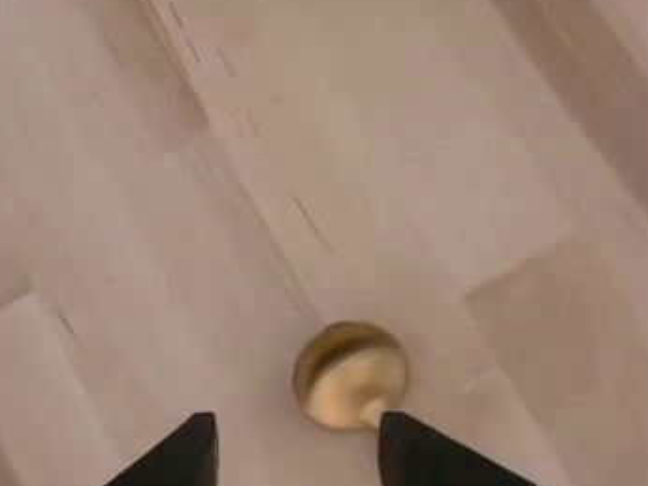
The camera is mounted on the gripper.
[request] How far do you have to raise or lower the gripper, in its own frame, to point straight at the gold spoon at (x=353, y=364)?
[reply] You'd move 2.6 centimetres down.
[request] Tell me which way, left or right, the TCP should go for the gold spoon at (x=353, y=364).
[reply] Right, as far as I can tell.
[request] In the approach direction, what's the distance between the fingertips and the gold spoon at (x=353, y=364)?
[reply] Close to 9.0 centimetres.
